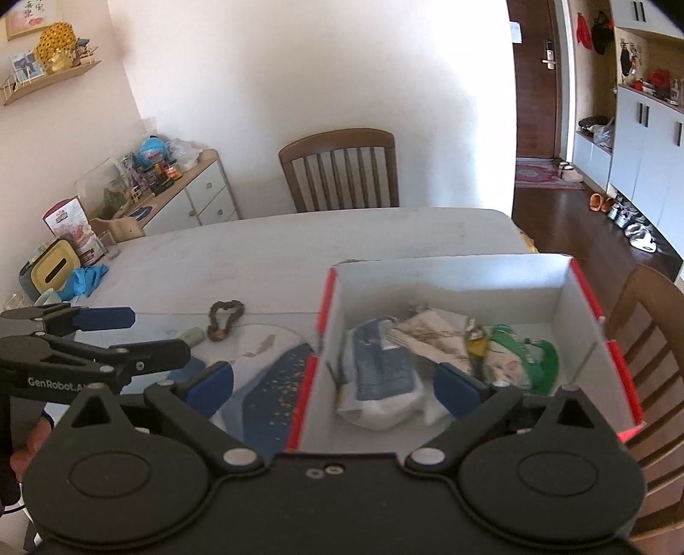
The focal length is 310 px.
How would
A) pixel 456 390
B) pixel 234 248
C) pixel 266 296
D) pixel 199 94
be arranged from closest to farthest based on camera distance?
pixel 456 390, pixel 266 296, pixel 234 248, pixel 199 94

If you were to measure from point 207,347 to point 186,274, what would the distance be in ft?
0.758

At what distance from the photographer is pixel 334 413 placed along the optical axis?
0.308 metres

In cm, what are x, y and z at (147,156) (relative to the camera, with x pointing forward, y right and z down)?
(112.9, -82.0, -59.2)

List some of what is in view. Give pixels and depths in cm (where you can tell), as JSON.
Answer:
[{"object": "crumpled paper wrapper", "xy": [432, 331], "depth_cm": 29.4}, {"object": "dark blue speckled mat", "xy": [273, 397], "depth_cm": 36.3}, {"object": "blue cloth", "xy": [87, 278], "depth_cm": 66.5}, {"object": "yellow tissue box", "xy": [53, 271]}, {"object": "brown bead bracelet", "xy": [225, 318]}, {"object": "table", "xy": [299, 247], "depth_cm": 59.2}]

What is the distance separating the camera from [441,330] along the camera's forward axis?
290 millimetres

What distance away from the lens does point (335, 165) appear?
1210mm

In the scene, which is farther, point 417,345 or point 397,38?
point 397,38

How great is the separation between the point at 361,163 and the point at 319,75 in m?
0.394

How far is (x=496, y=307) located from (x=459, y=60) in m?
1.050

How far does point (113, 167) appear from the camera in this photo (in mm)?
956

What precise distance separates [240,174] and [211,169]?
14.9cm

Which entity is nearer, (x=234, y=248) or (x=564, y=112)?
(x=234, y=248)

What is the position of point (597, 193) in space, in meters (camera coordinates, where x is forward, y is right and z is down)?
(1.824, 2.111, -0.785)

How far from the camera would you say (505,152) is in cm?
109.2

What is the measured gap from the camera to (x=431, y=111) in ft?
3.425

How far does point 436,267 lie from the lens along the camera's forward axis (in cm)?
33.0

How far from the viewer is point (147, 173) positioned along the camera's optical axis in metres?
1.099
